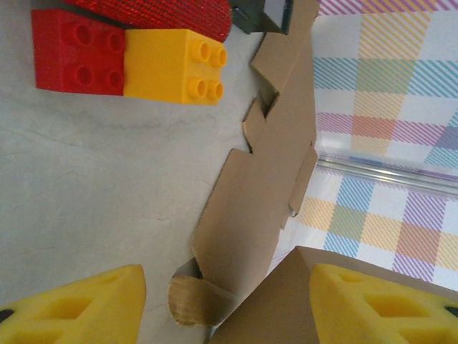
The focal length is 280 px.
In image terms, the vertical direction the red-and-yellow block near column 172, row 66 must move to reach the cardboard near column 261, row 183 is down.
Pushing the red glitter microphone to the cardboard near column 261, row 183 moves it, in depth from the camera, farther
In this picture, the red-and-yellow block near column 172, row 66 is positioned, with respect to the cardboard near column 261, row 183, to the left.
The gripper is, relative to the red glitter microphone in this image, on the right.
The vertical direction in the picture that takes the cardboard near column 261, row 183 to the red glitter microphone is up.
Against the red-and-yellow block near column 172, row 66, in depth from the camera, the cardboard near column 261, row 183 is farther.
